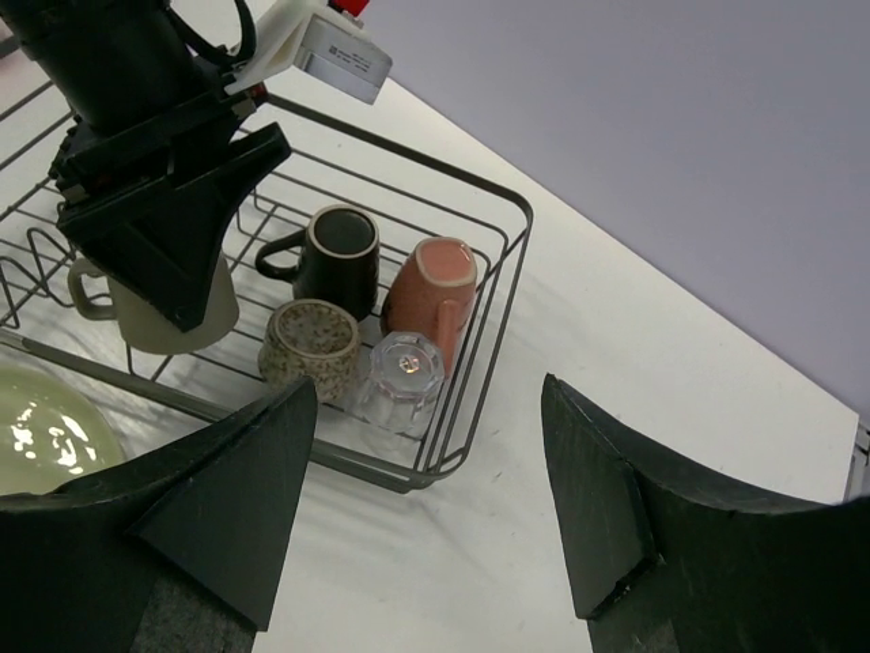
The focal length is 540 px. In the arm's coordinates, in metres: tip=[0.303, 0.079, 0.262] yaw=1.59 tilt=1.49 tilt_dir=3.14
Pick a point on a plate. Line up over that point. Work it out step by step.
Plate: at (56, 436)
Where the gripper would land: (345, 570)
Error right in the picture: about -0.199 m
Error up in the picture: about 0.070 m
Picture right, in the arm's axes = (cos(yaw), sin(yaw)) = (cos(1.59), sin(1.59)) = (-0.019, 1.000)
Picture up, in the arm's axes = (-sin(yaw), cos(yaw)) = (-1.000, -0.019)
Move = error right * picture right + error up * picture up = -0.199 * (-0.019, 1.000) + 0.070 * (-1.000, -0.019) = (-0.066, -0.200) m
Goal = tip + move = (0.303, 0.079) + (-0.066, -0.200) = (0.237, -0.121) m
Distance to move = sqrt((-0.066)^2 + (-0.200)^2) = 0.211 m
Lined up to begin with (within 0.02 m)? 0.211 >= 0.02, so no
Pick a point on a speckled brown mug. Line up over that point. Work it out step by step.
Speckled brown mug: at (313, 336)
Where the gripper would land: (345, 570)
Error right in the picture: about -0.043 m
Error up in the picture: about 0.136 m
Picture right, in the arm's axes = (cos(yaw), sin(yaw)) = (cos(1.59), sin(1.59)) = (-0.019, 1.000)
Picture up, in the arm's axes = (-sin(yaw), cos(yaw)) = (-1.000, -0.019)
Move = error right * picture right + error up * picture up = -0.043 * (-0.019, 1.000) + 0.136 * (-1.000, -0.019) = (-0.135, -0.046) m
Goal = tip + move = (0.303, 0.079) + (-0.135, -0.046) = (0.168, 0.033) m
Distance to move = sqrt((-0.135)^2 + (-0.046)^2) = 0.143 m
Lined up to begin with (within 0.02 m)? 0.143 >= 0.02, so no
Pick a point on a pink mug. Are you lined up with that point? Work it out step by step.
Pink mug: at (430, 298)
Where the gripper would land: (345, 570)
Error right in the picture: about 0.032 m
Error up in the picture: about 0.158 m
Picture right, in the arm's axes = (cos(yaw), sin(yaw)) = (cos(1.59), sin(1.59)) = (-0.019, 1.000)
Picture up, in the arm's axes = (-sin(yaw), cos(yaw)) = (-1.000, -0.019)
Move = error right * picture right + error up * picture up = 0.032 * (-0.019, 1.000) + 0.158 * (-1.000, -0.019) = (-0.159, 0.029) m
Goal = tip + move = (0.303, 0.079) + (-0.159, 0.029) = (0.144, 0.108) m
Distance to move = sqrt((-0.159)^2 + 0.029^2) = 0.162 m
Lined up (within 0.02 m)? 0.162 >= 0.02, so no
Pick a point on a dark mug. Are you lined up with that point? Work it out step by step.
Dark mug: at (336, 268)
Where the gripper would land: (345, 570)
Error right in the picture: about -0.035 m
Error up in the picture: about 0.177 m
Picture right, in the arm's axes = (cos(yaw), sin(yaw)) = (cos(1.59), sin(1.59)) = (-0.019, 1.000)
Picture up, in the arm's axes = (-sin(yaw), cos(yaw)) = (-1.000, -0.019)
Move = error right * picture right + error up * picture up = -0.035 * (-0.019, 1.000) + 0.177 * (-1.000, -0.019) = (-0.176, -0.038) m
Goal = tip + move = (0.303, 0.079) + (-0.176, -0.038) = (0.127, 0.041) m
Distance to move = sqrt((-0.176)^2 + (-0.038)^2) = 0.180 m
Lined up (within 0.02 m)? 0.180 >= 0.02, so no
